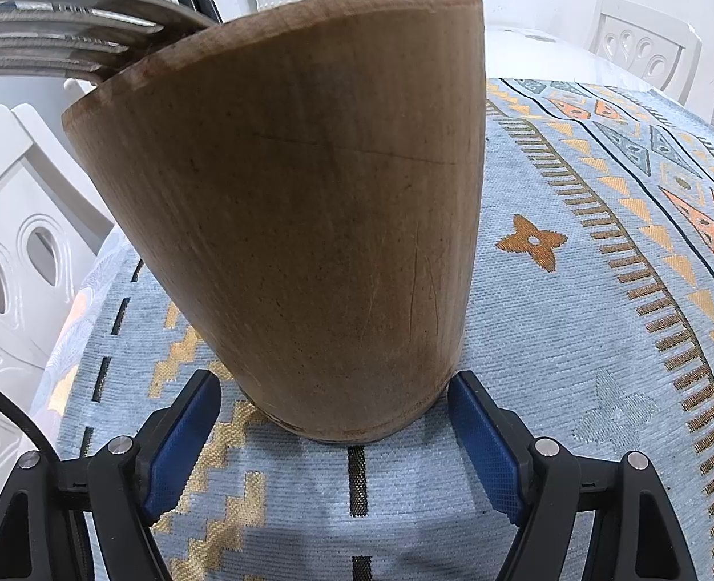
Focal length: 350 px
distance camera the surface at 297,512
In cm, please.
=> 10.2
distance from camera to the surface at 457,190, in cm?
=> 6.1
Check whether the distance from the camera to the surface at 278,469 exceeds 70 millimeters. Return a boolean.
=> True
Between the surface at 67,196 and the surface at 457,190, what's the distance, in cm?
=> 34.6
